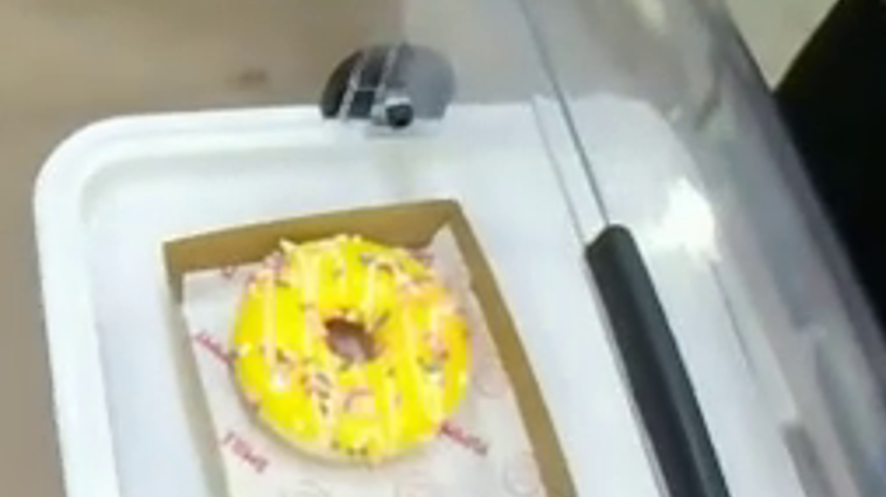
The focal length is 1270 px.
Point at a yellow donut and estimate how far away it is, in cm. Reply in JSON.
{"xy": [348, 327], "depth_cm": 50.3}
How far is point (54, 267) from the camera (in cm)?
48.5
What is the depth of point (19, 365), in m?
0.491
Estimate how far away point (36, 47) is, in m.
0.576
